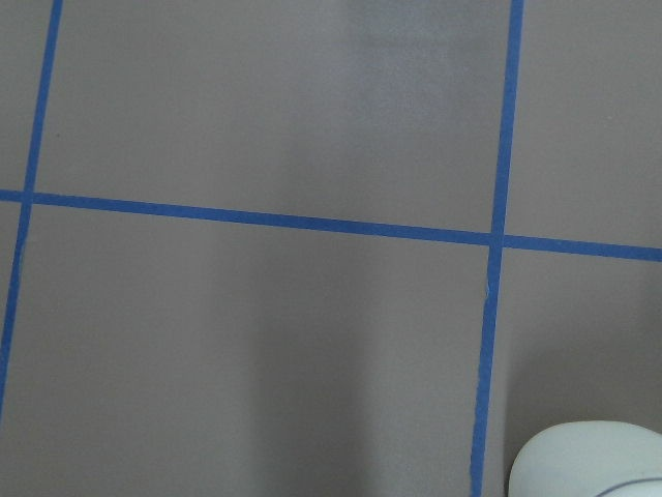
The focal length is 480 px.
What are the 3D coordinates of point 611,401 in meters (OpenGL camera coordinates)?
(0.212, -0.117, -0.362)

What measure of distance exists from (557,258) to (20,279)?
0.45 meters

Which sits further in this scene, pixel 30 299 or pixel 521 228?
pixel 30 299

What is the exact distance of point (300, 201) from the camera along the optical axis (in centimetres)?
39.6

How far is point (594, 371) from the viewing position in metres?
0.36

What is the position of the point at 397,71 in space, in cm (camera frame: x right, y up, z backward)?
(5.4, 14.4, -39.4)

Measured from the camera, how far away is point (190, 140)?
41.0 centimetres

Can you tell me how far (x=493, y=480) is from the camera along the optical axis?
0.37 m

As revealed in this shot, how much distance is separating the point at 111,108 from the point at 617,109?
420 mm

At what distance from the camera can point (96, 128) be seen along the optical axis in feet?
1.38

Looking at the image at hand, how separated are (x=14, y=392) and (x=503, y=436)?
0.41 m

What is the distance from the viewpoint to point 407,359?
0.38m

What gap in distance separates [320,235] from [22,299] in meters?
0.27

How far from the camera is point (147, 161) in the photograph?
0.41m

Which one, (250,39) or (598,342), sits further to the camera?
(250,39)

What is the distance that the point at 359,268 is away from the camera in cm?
38.8

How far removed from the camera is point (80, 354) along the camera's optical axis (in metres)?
0.41

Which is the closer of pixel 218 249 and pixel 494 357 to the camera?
pixel 494 357

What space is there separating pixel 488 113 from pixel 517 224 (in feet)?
0.30

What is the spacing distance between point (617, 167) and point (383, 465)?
296 mm

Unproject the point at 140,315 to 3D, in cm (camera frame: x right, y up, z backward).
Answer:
(-16.3, -5.8, -40.5)
